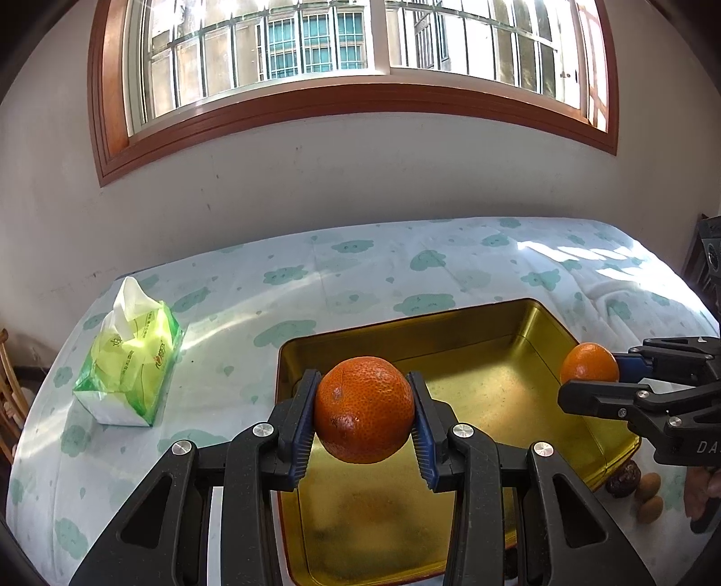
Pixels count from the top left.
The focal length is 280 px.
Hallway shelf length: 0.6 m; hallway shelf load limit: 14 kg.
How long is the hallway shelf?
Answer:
The hallway shelf is 0.6 m long.
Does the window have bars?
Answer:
Yes, it does.
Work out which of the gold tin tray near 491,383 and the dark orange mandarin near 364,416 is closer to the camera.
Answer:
Between the gold tin tray near 491,383 and the dark orange mandarin near 364,416, the one more in the foreground is the dark orange mandarin.
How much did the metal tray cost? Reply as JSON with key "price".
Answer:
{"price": "can't tell from the photo"}
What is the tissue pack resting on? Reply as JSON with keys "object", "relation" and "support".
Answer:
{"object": "tissue pack", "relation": "on", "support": "patterned cloth"}
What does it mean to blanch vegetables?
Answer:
Boil briefly, then cool in ice water.
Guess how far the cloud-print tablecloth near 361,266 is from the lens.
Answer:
Along the camera's viewing axis, the cloud-print tablecloth near 361,266 is 15.2 in out.
